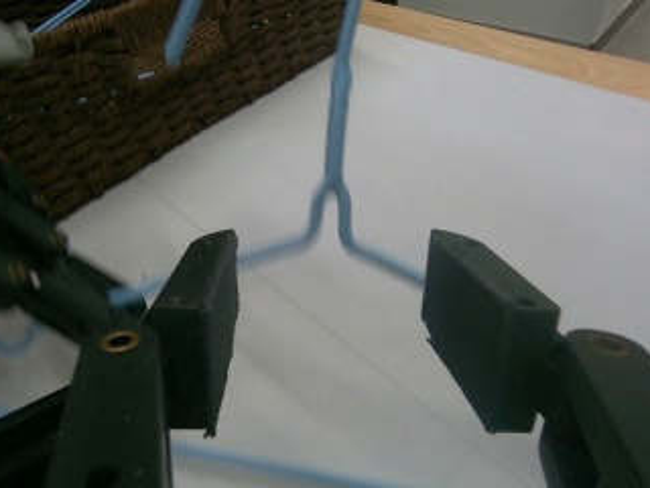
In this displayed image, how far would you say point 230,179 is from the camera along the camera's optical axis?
1.046 ft

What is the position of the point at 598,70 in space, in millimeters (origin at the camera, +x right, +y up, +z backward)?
(246, 157, -417)

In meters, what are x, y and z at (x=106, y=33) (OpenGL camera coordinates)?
(-0.135, 0.130, -0.261)

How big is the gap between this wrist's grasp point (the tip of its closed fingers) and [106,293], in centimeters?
11.5

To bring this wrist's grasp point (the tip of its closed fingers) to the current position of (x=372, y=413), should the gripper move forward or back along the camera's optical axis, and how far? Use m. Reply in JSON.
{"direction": "forward", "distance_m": 0.089}

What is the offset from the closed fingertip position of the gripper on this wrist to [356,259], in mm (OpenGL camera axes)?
(18, 0, -150)

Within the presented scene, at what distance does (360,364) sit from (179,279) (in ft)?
0.509

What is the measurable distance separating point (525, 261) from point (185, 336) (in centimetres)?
22.7

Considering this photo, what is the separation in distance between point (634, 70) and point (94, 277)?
0.471 m

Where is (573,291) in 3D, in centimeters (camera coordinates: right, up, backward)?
(12.9, -2.5, -23.9)

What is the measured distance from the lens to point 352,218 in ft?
0.939

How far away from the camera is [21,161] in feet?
0.869

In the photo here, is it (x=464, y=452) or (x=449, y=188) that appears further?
(x=449, y=188)

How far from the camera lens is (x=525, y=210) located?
28.0 cm

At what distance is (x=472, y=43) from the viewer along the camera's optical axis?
465 mm

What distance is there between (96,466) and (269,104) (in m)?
0.369

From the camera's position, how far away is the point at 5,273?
0.529ft

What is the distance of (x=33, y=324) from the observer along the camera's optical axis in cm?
24.5

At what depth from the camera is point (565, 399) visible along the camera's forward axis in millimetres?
68

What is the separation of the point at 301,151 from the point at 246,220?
0.260 ft

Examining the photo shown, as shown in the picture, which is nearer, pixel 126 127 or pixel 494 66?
pixel 126 127

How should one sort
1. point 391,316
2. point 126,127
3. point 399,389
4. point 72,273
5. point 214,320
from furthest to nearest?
1. point 126,127
2. point 391,316
3. point 399,389
4. point 72,273
5. point 214,320

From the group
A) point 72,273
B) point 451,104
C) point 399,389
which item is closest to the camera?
point 72,273

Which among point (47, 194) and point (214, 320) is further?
point (47, 194)

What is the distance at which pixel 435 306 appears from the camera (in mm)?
101

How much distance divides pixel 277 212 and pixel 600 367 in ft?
0.796

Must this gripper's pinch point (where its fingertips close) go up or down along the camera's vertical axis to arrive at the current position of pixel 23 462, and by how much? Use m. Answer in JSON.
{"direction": "down", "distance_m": 0.022}
